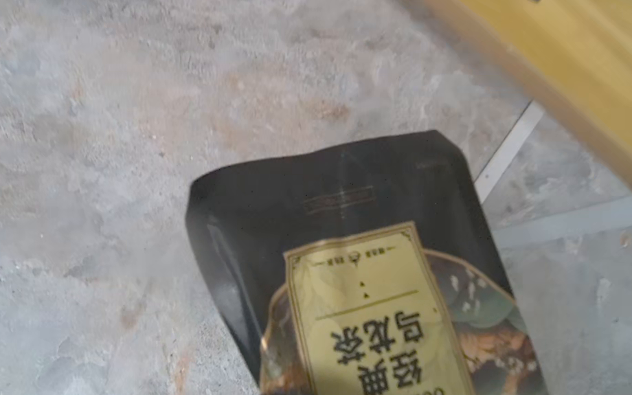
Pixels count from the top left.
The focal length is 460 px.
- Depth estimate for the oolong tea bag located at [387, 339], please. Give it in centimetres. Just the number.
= 12.0
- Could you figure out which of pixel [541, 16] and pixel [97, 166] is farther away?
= pixel [97, 166]
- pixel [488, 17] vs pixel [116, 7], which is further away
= pixel [116, 7]
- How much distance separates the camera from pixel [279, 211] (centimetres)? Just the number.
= 12.4
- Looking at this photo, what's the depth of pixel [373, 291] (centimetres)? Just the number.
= 12.2
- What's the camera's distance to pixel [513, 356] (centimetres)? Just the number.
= 12.7
